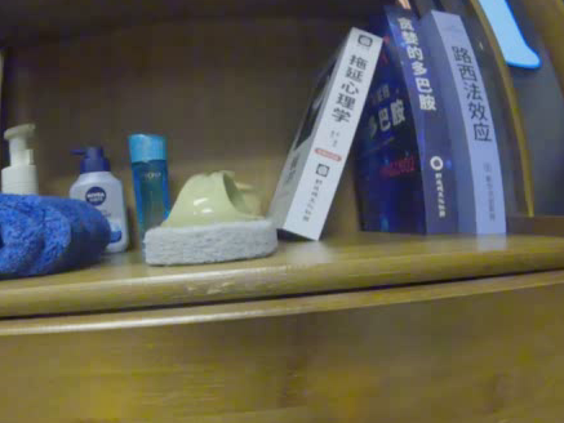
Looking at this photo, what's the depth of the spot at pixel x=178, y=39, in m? 0.545
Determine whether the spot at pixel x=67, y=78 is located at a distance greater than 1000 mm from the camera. No.
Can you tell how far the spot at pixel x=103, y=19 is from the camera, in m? 0.496
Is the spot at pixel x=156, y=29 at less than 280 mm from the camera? No.
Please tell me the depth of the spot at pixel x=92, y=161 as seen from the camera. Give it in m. 0.443
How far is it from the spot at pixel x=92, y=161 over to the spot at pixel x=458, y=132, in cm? 37.8
